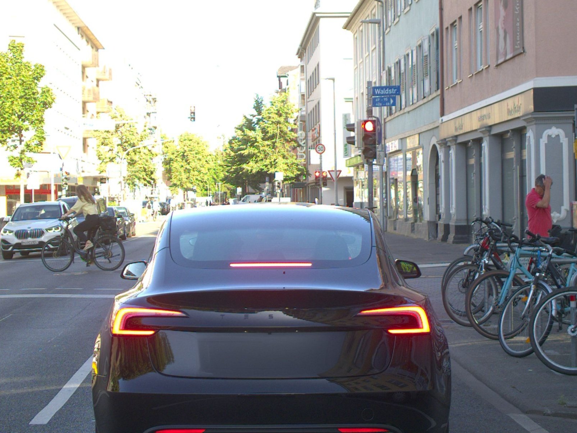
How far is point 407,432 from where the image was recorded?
5750 mm

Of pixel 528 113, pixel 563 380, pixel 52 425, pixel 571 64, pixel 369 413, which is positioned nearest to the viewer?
pixel 369 413

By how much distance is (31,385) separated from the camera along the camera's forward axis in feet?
32.5

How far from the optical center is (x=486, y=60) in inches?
1354

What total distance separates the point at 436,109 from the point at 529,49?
14536mm

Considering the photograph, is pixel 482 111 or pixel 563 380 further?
pixel 482 111

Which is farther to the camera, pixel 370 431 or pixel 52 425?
pixel 52 425

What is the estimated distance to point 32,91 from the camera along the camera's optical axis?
51968 millimetres

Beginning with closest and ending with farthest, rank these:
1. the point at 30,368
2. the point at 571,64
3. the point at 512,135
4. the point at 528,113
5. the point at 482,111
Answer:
1. the point at 30,368
2. the point at 571,64
3. the point at 528,113
4. the point at 512,135
5. the point at 482,111

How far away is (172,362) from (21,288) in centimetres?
1570

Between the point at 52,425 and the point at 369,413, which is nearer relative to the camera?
the point at 369,413

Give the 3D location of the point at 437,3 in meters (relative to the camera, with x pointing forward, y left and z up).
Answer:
(43.02, -5.19, 7.34)

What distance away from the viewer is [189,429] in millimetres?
5693

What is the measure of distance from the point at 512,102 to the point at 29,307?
16898 millimetres

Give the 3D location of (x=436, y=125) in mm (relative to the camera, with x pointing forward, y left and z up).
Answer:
(43132, -5155, 3149)

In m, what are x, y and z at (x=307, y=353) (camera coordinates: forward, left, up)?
(5.74, -0.09, -0.63)

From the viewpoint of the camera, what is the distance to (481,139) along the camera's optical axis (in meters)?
35.2

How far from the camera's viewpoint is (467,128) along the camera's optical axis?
3688 cm

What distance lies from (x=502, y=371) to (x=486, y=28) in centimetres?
2488

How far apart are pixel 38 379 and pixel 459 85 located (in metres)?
30.2

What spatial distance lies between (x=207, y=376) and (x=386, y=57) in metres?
54.1

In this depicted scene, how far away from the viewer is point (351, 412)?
570cm

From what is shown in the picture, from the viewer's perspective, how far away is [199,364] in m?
5.89
